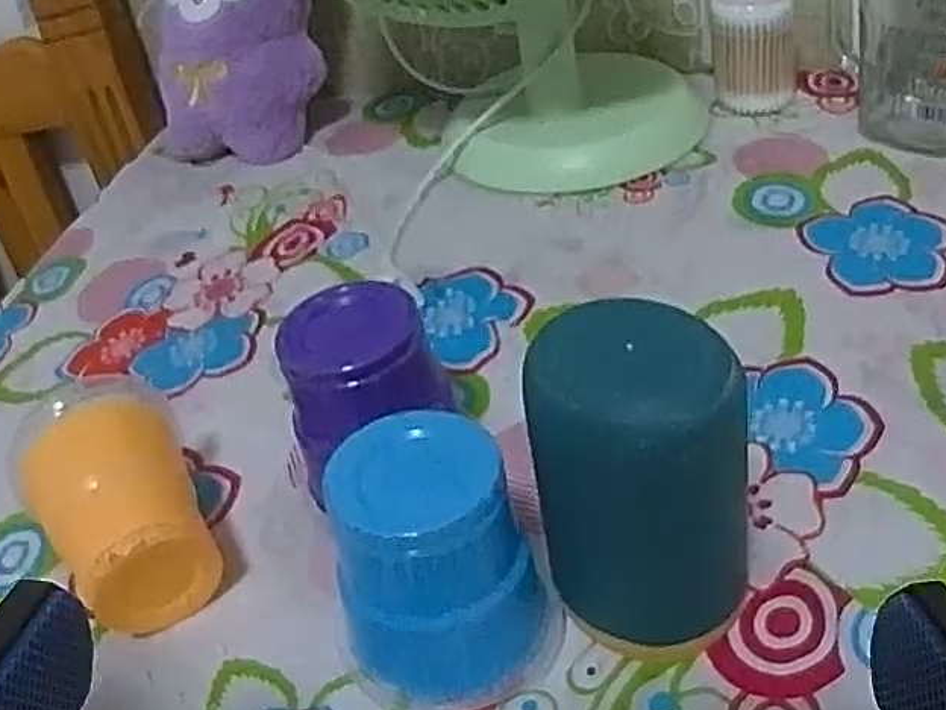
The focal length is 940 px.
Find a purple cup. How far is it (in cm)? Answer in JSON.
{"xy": [363, 370], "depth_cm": 31.1}
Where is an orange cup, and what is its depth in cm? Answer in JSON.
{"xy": [120, 507], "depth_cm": 31.1}
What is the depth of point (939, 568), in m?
0.29
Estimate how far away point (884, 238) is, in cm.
44.8
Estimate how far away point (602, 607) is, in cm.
28.0
